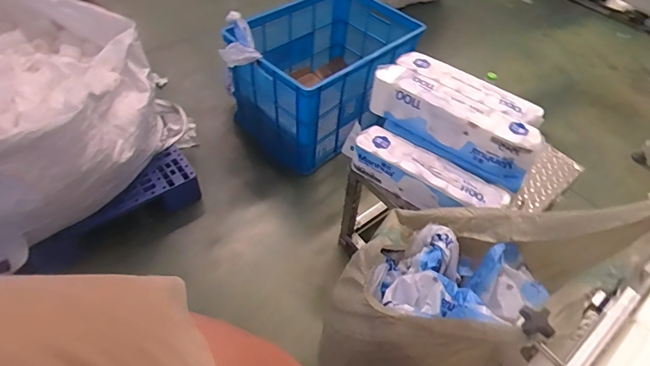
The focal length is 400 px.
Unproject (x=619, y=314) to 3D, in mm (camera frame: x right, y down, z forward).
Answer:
(402, 179, 528)

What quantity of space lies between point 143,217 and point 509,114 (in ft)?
4.383

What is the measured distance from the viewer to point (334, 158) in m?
1.933

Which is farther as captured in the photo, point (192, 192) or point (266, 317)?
point (192, 192)

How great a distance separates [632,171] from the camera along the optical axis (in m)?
1.979

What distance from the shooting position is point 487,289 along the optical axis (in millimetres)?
864

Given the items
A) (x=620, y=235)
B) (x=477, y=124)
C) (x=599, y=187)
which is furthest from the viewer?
(x=599, y=187)

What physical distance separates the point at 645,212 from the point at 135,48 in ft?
5.368

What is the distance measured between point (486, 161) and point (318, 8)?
1.357 m

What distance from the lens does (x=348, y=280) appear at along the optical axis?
81.6 centimetres

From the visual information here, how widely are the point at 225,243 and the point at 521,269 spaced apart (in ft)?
3.517

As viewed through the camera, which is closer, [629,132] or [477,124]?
[477,124]

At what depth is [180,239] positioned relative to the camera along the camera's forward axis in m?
1.547

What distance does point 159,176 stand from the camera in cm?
157.2

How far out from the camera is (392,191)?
3.932ft

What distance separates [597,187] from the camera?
2028 mm

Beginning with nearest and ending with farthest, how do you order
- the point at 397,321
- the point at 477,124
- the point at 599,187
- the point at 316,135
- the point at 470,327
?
the point at 470,327
the point at 397,321
the point at 477,124
the point at 316,135
the point at 599,187

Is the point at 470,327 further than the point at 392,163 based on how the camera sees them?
No

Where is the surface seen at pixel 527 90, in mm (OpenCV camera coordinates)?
(1297, -594, 2468)

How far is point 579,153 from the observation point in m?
2.123

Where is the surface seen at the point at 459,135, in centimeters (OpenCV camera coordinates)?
(38.3, -13.4, 110.7)

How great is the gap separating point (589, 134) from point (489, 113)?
5.033 ft

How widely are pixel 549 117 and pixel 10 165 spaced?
2539 mm
